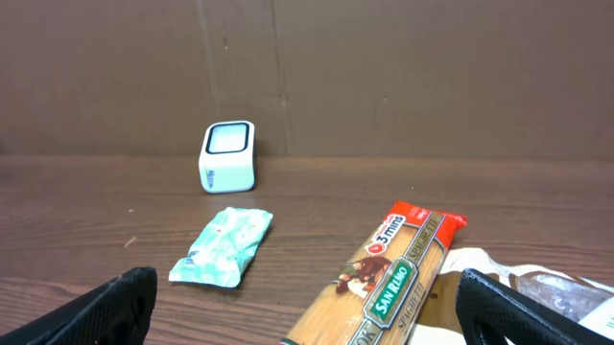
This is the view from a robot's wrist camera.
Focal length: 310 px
1. left/right + up/down from the tool axis to the orange pasta pack at x=363, y=310
Right by 49mm / down by 143mm
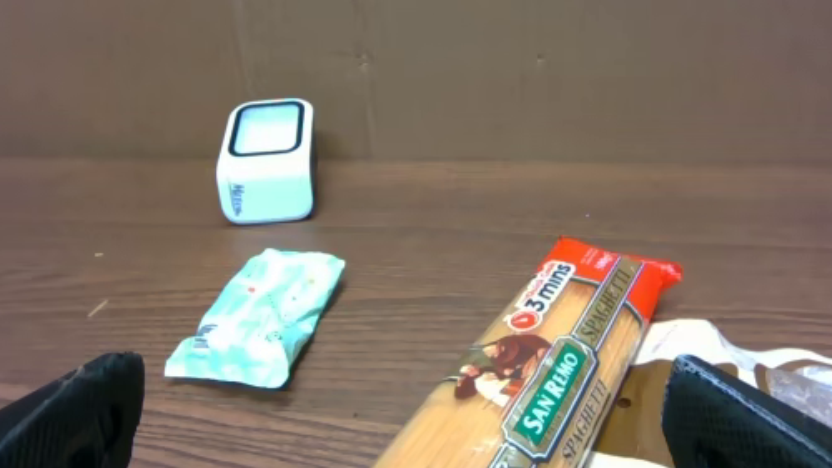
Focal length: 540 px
2. left/right + up/down from the tool axis to the orange pasta pack at x=498, y=432
Right by 47mm / down by 144mm
